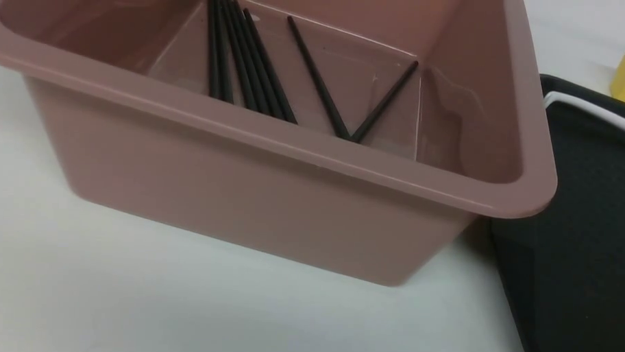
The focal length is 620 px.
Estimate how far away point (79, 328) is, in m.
0.22
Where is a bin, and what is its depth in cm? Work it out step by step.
Position in the image: (249, 185)
Opposite edges: (51, 143), (550, 143)
Size in pixels = 550 - 51 = 499 px
Physical size ≈ 18.7 cm
Depth = focal length × physical size / size in pixels = 620 × 18.7 / 499 = 23.2 cm
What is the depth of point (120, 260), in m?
0.24
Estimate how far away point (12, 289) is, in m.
0.22
